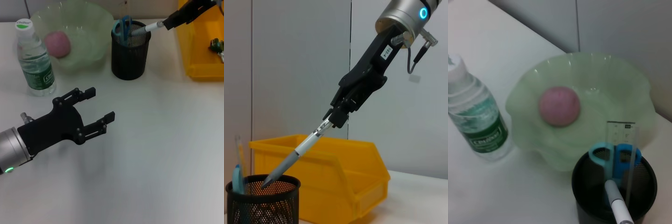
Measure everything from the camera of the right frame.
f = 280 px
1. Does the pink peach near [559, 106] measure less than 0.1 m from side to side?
yes
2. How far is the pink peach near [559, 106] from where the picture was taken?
Roughly 16.4 in.
